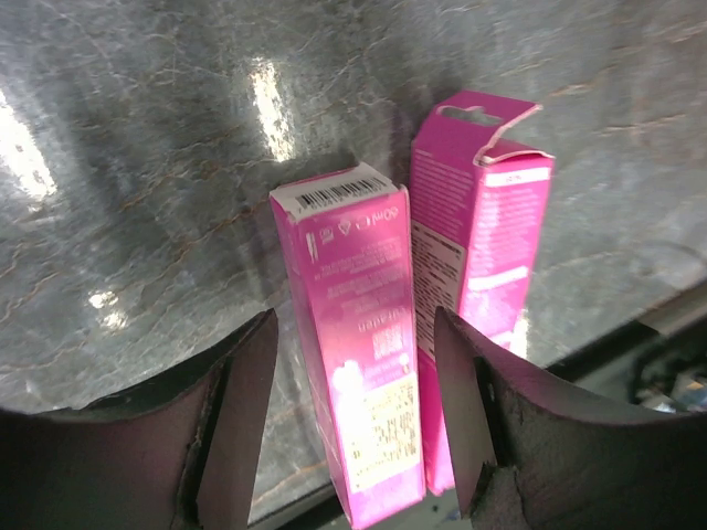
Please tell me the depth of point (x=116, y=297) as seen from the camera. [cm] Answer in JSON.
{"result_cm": 14}
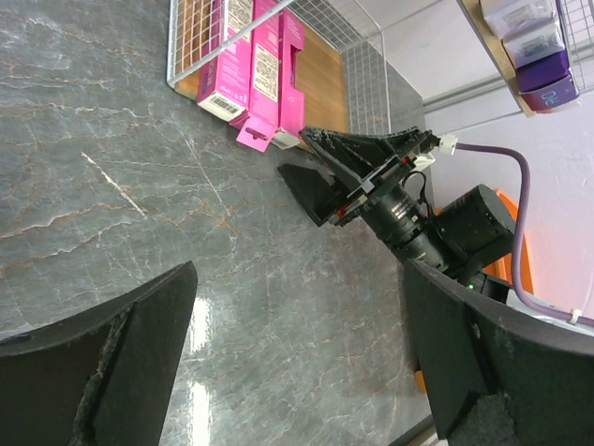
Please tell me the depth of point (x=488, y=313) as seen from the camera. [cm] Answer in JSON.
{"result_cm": 9}
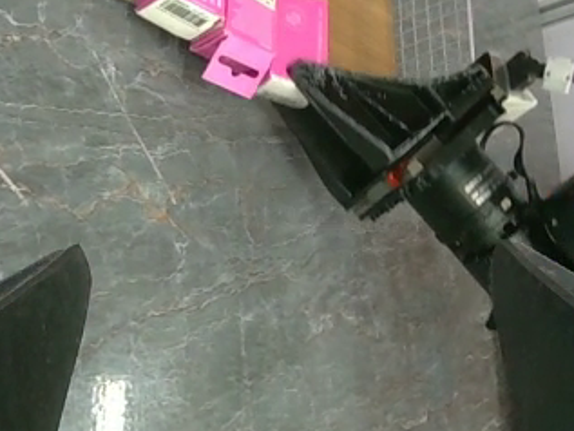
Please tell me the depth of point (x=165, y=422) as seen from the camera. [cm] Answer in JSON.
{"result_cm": 37}
